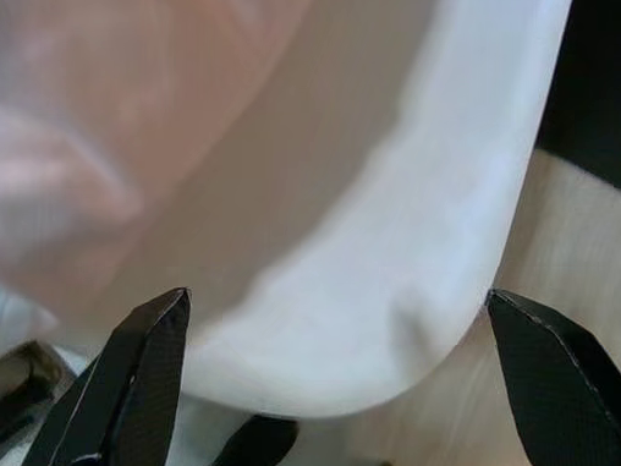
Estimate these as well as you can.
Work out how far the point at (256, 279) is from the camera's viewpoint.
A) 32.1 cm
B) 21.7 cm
A
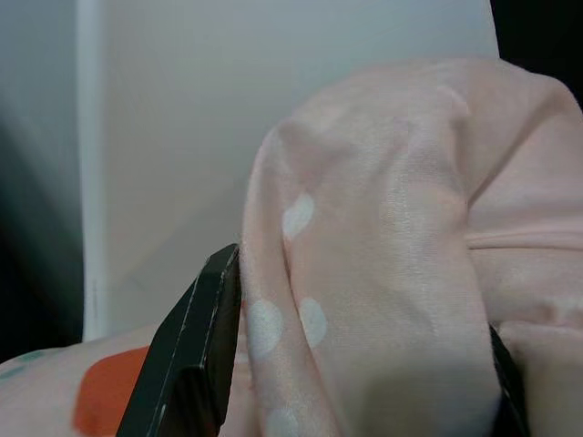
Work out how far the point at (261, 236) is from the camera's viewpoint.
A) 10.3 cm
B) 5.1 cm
A
